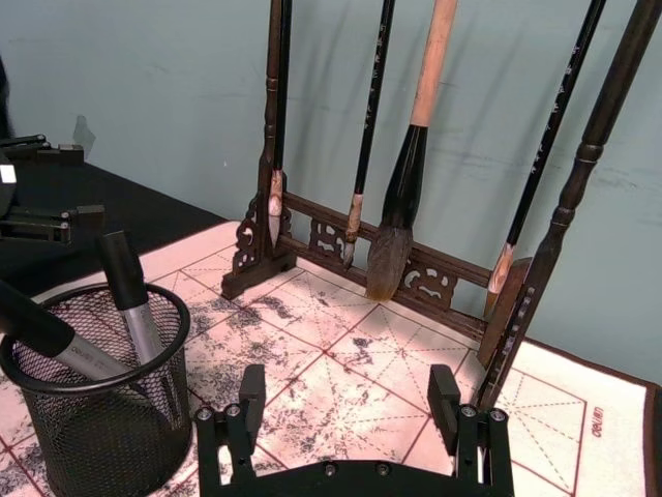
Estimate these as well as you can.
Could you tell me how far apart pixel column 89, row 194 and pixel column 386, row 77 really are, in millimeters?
452 millimeters
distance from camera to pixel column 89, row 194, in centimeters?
58.3 centimeters
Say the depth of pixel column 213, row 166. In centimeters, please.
55.9 centimeters
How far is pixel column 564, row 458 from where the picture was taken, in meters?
0.285 meters
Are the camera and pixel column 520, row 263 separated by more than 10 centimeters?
yes
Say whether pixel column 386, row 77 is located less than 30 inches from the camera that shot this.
yes
